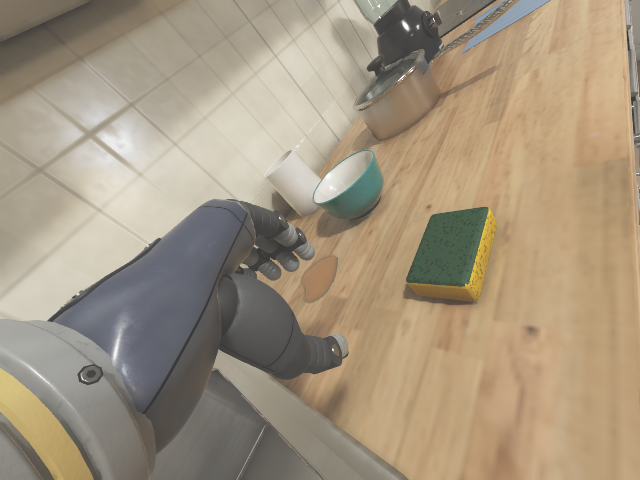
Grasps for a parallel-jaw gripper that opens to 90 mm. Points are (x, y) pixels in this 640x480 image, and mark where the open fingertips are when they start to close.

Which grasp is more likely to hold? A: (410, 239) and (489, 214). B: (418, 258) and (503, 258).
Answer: B

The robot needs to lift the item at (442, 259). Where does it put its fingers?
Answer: [[407, 288], [502, 269]]

